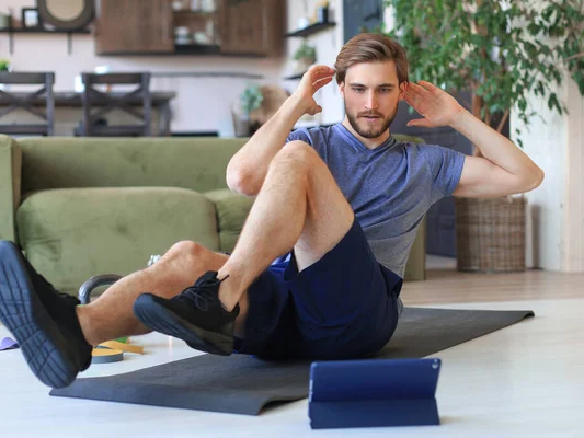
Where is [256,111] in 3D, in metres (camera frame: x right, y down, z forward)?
(-0.33, -1.02, 8.68)

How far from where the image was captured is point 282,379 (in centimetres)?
195

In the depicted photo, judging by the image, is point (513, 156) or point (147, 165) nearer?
point (513, 156)

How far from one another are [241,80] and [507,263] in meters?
4.97

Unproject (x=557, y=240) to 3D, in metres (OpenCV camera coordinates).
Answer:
(1.37, 0.11, 4.78)

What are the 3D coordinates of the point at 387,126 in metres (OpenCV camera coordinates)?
(0.21, -0.21, 2.06)

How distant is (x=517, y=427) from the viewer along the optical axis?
1.60m

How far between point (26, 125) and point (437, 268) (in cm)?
286

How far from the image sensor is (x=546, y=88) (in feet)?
15.7

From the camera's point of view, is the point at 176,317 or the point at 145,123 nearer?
the point at 176,317

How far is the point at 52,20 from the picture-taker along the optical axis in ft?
28.0

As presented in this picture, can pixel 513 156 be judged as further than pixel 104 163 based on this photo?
No

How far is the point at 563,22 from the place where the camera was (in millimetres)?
4515

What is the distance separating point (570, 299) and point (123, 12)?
6.03m

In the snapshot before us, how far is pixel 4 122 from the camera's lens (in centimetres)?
662

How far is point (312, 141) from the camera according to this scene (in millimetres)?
2100

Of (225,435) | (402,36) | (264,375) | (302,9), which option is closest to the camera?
(225,435)

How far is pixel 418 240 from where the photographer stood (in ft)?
14.1

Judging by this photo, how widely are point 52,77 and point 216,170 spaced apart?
2.16 metres

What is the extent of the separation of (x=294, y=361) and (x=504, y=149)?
70 cm

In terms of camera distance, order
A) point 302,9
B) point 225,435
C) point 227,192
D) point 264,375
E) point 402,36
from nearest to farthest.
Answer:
point 225,435
point 264,375
point 227,192
point 402,36
point 302,9

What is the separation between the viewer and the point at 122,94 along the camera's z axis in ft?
20.4

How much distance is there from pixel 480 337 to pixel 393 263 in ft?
2.21
